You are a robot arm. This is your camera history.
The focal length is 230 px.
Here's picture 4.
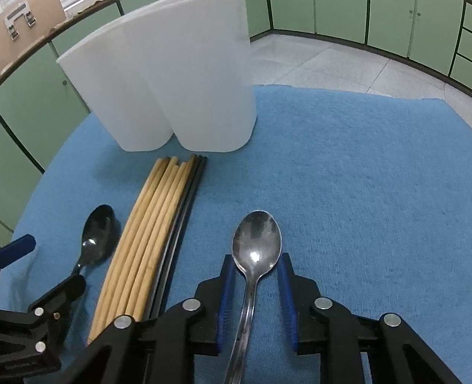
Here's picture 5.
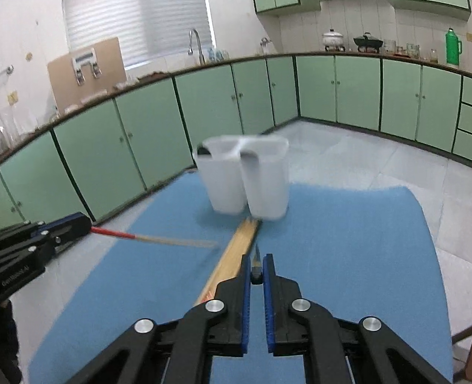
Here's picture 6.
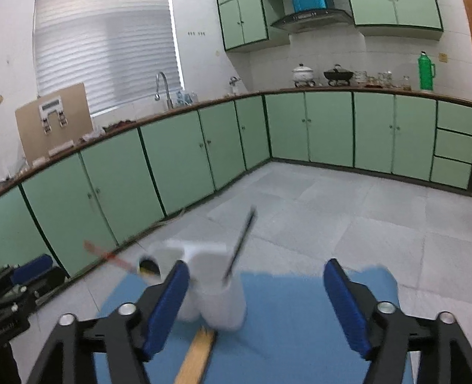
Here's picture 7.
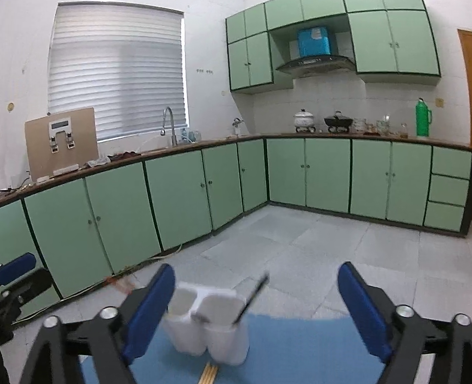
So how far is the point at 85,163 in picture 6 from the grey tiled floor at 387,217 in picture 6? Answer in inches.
75.6

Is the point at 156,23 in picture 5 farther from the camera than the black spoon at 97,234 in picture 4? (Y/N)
Y.

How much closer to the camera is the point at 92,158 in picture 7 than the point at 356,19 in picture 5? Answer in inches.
13.0

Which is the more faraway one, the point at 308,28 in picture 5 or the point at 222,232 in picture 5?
point at 308,28 in picture 5

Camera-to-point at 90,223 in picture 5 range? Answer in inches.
7.1

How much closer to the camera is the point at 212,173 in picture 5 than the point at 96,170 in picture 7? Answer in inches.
33.6

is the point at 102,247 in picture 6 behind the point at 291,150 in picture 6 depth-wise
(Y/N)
N.

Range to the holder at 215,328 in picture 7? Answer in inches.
10.8

